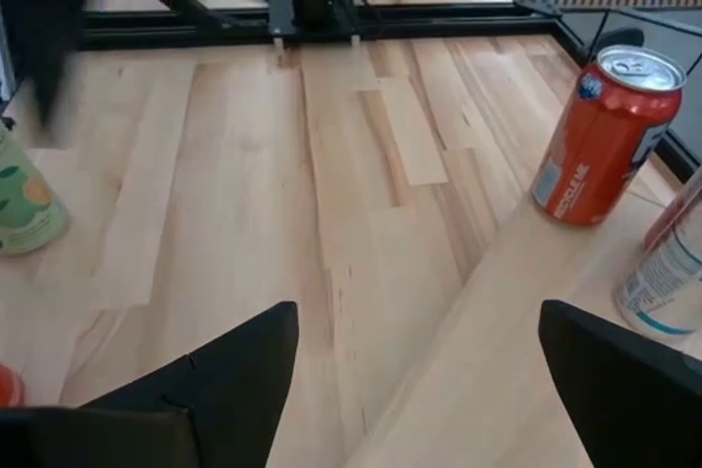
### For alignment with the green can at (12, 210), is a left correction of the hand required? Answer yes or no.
Yes

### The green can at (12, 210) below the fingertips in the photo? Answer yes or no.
No

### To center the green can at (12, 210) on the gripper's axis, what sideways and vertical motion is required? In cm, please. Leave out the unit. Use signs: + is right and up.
(-29.4, -3.6)

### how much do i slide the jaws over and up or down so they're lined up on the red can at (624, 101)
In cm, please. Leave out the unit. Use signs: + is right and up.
(13.7, 4.4)

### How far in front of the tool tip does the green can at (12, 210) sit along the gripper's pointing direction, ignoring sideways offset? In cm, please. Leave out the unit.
21.8

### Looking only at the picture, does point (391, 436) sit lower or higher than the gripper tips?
Lower

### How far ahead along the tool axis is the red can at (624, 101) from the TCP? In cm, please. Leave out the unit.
18.1

